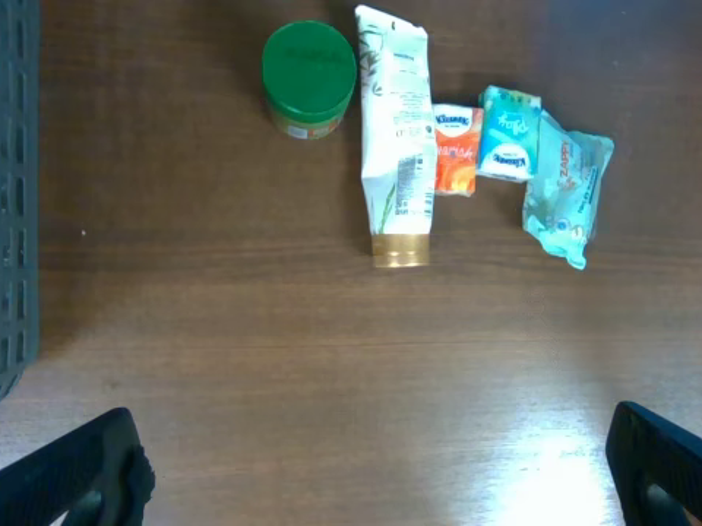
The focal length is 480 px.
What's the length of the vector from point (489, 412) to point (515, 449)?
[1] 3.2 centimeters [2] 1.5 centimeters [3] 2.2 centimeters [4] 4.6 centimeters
4
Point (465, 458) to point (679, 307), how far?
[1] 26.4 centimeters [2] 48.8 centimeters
1
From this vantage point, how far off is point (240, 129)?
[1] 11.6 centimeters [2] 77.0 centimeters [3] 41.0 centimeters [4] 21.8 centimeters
3
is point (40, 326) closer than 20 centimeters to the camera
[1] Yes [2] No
2
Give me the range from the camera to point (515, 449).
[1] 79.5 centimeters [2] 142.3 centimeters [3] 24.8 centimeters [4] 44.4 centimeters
4
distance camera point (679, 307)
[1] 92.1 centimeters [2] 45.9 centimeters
2
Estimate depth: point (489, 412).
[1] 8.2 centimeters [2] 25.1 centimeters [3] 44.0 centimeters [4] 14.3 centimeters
3
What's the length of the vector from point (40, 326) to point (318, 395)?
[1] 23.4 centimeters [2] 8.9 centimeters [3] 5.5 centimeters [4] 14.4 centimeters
1
